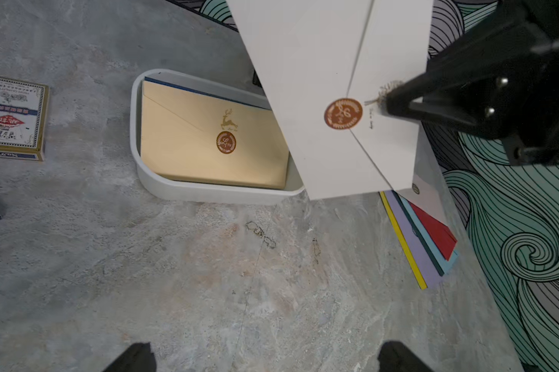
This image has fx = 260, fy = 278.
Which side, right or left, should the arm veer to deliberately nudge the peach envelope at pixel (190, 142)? Left.
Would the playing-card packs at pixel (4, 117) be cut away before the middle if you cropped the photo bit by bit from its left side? Yes.
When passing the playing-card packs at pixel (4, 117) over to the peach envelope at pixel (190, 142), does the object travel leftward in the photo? No.
